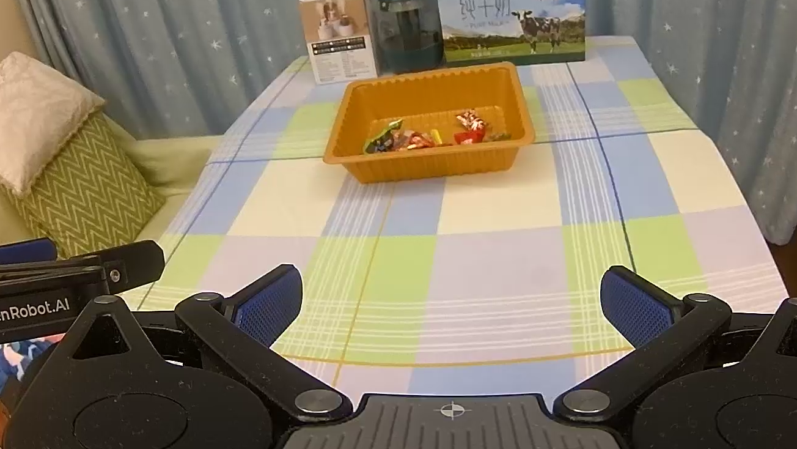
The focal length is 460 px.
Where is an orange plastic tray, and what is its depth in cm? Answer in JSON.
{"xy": [427, 102], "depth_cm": 74.0}
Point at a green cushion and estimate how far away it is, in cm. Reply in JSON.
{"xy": [91, 199], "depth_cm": 95.1}
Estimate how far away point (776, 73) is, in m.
1.05
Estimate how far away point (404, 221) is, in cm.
55.9
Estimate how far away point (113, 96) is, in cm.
121.4
